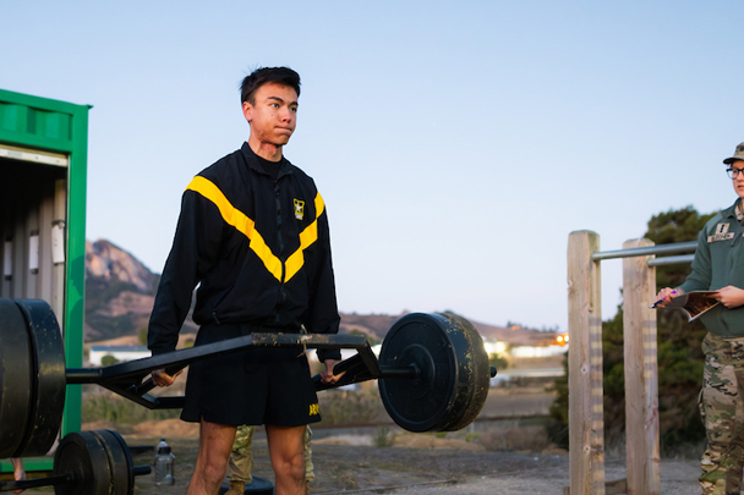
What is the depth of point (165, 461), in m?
5.881
